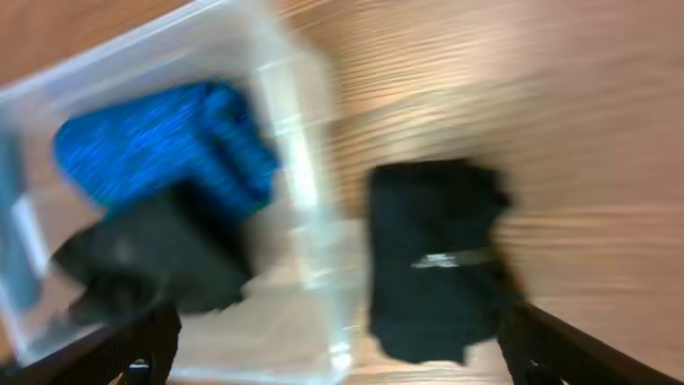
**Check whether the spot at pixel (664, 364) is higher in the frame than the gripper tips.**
No.

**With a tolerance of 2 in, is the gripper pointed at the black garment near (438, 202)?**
no

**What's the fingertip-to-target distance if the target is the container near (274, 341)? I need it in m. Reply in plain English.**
The container near (274, 341) is located 0.376 m from the end effector's fingertips.

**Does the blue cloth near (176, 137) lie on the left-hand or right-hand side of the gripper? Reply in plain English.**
From the hand's current position, the blue cloth near (176, 137) is to the left.

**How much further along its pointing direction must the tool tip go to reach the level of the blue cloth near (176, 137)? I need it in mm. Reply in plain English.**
In the pointing direction, the distance still to close between the jaws and the blue cloth near (176, 137) is 248 mm.

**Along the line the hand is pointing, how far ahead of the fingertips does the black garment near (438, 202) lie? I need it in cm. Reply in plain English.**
Looking down the gripper's axis, the fingertips are behind the black garment near (438, 202) by 17.9 cm.

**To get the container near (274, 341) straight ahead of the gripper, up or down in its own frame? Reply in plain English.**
For pointing at the container near (274, 341), the required vertical shift in the tool frame is down.

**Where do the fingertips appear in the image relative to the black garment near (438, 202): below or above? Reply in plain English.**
The fingertips appear below the black garment near (438, 202) in the image.

